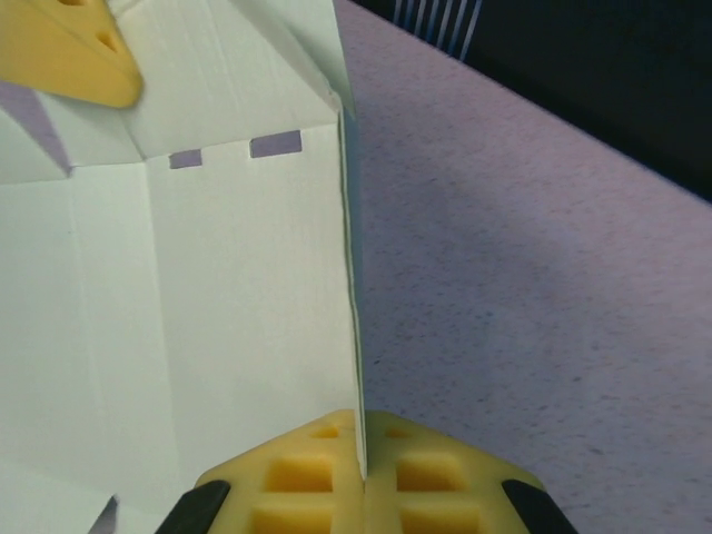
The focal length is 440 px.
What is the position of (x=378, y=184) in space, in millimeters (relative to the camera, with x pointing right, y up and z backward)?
(19, 77, -387)

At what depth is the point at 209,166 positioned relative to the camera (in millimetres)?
129

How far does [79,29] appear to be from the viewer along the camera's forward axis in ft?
0.371

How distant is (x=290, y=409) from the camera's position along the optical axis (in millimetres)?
126

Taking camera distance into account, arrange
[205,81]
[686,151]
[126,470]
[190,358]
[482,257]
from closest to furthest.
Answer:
[205,81]
[190,358]
[126,470]
[482,257]
[686,151]

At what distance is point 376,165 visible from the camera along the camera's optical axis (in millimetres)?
401

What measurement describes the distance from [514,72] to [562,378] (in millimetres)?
364

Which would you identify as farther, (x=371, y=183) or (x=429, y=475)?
(x=371, y=183)

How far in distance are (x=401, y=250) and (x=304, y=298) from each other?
234 millimetres

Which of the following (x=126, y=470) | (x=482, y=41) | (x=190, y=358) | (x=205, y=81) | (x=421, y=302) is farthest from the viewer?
(x=482, y=41)

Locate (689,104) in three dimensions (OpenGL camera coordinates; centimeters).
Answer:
(30.3, 15.3, -39.4)

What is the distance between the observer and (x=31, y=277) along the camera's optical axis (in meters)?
0.164

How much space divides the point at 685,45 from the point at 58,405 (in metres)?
0.516

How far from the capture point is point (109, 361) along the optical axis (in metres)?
0.164

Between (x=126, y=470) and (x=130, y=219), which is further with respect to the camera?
(x=126, y=470)

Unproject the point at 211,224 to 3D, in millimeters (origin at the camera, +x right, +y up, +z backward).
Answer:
(-45, 15, -133)

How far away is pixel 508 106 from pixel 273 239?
1.404 ft

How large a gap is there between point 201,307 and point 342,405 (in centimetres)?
6.0

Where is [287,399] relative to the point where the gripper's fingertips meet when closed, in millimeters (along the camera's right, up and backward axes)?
(-22, -3, -33)

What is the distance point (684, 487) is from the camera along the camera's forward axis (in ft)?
0.859

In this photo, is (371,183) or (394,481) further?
(371,183)

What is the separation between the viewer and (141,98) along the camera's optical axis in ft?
0.424

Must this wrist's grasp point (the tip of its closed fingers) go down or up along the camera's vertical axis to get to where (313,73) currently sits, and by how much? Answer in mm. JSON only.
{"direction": "up", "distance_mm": 78}

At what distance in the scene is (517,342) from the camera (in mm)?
309

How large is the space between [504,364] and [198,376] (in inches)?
8.57

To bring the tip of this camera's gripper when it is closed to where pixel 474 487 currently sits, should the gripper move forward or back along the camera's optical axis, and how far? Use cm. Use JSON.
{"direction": "back", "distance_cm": 3.1}

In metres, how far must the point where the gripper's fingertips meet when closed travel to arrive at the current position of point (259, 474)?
0.032
